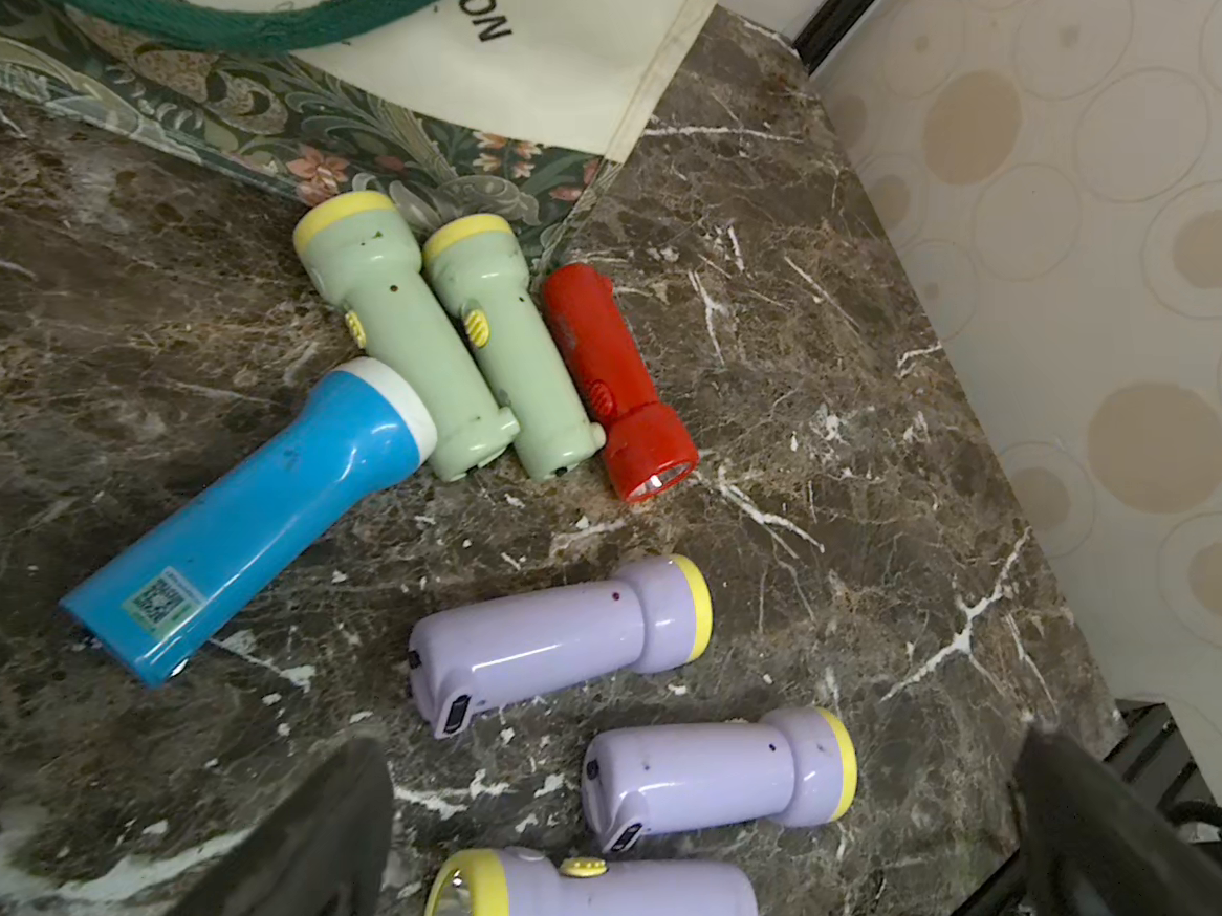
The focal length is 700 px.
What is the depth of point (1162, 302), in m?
0.598
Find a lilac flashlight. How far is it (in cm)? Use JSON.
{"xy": [517, 648], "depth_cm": 26.2}
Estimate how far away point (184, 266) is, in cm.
29.0
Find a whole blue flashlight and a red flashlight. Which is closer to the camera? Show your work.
Whole blue flashlight: pixel (356, 442), depth ≈ 25.6 cm
Red flashlight: pixel (650, 451), depth ≈ 33.9 cm
Comparison: 25.6 < 33.9
Closer to the camera: whole blue flashlight
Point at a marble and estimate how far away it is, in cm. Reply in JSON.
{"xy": [14, 320], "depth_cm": 24.7}
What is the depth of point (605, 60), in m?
0.296
